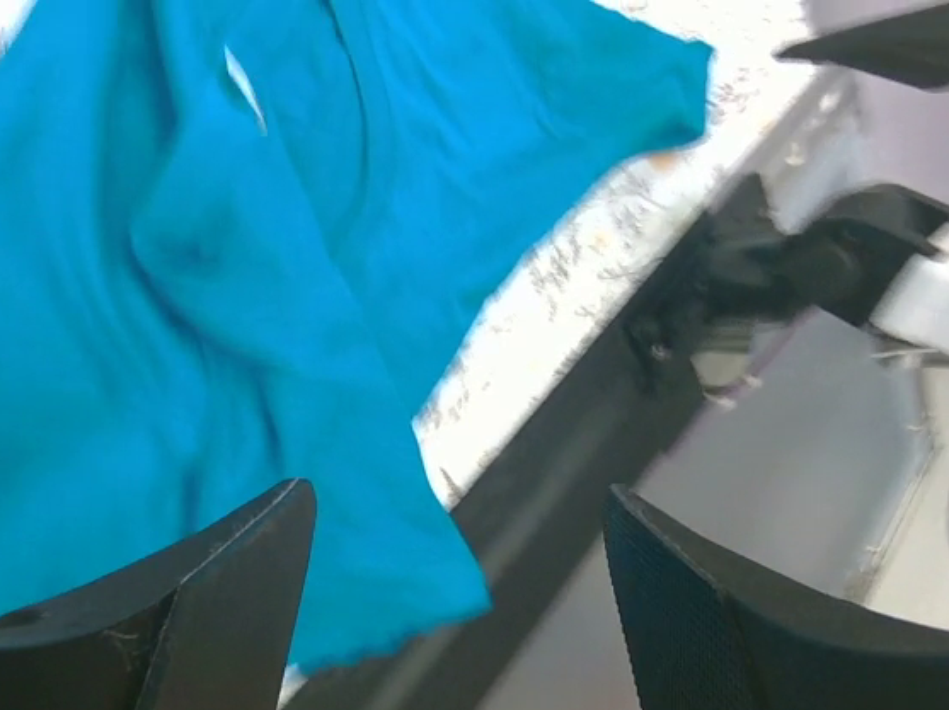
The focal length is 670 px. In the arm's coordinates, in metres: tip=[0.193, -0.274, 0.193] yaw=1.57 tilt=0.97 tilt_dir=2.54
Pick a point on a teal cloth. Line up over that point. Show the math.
Teal cloth: pixel (205, 298)
Spot straight below the gripper: (201, 417)
Gap right in the picture: about -0.003 m
Gap up in the picture: about 0.049 m
Picture right, in the arm's axes = (cos(yaw), sin(yaw)) = (cos(1.57), sin(1.57)) = (0.001, 1.000)
Picture up, in the arm's axes = (-sin(yaw), cos(yaw)) = (-1.000, 0.001)
Move = gap right * picture right + gap up * picture up = -0.003 * (0.001, 1.000) + 0.049 * (-1.000, 0.001) = (-0.049, -0.003) m
New position = tip + move = (0.193, -0.274) + (-0.049, -0.003) = (0.144, -0.277) m
Distance to move = sqrt((-0.049)^2 + (-0.003)^2) = 0.049 m
Lined up before moving (within 0.02 m)? 0.049 >= 0.02, so no
